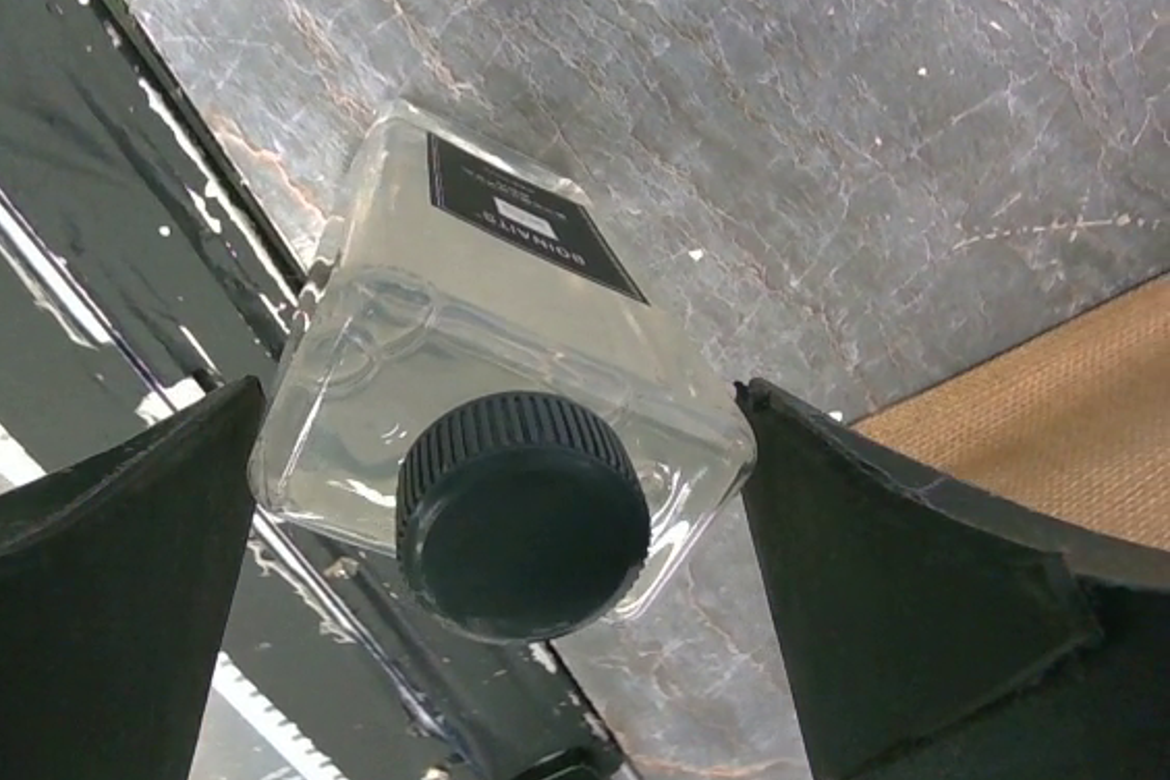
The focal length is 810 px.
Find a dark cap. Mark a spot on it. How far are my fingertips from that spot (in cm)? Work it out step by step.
Where the fingertips would meet: pixel (496, 407), depth ≈ 14.9 cm
Dark cap: pixel (521, 511), depth ≈ 11.0 cm
Forward = object depth − fingertip depth = 11.0 − 14.9 = -3.9 cm
Right of the fingertips ≈ 0.4 cm
Down from the fingertips ≈ 1.0 cm
Straight-line distance = √(forward² + right² + down²) = √((-3.9)² + 0.4² + 1.0²) = 4.0 cm
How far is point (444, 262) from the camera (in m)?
0.136
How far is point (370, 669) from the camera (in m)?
0.346
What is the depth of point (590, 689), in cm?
37.2
